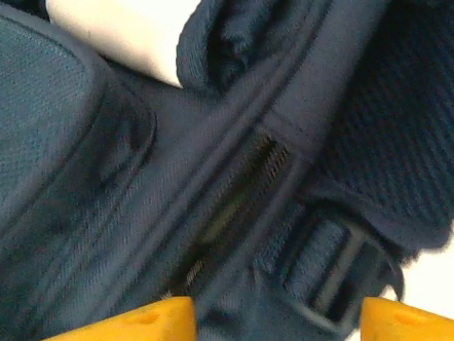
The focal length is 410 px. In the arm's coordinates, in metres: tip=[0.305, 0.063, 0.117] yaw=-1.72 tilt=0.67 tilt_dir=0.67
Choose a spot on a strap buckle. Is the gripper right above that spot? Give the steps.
Strap buckle: at (342, 269)
Going straight down, the gripper lands at: (329, 283)
Gap right in the image ≈ 0.002 m
Gap up in the image ≈ 0.004 m
Image right, in the arm's axes = (cos(yaw), sin(yaw)) = (cos(-1.72), sin(-1.72)) = (-0.149, -0.989)
Image up, in the arm's axes = (-sin(yaw), cos(yaw)) = (0.989, -0.149)
Move = gap right * image right + gap up * image up = 0.002 * (-0.149, -0.989) + 0.004 * (0.989, -0.149) = (0.004, -0.003) m
New position = tip + move = (0.305, 0.063) + (0.004, -0.003) = (0.309, 0.060) m
Distance to move = sqrt(0.004^2 + (-0.003)^2) = 0.005 m
Lined up (within 0.02 m)? 0.005 < 0.02, so yes
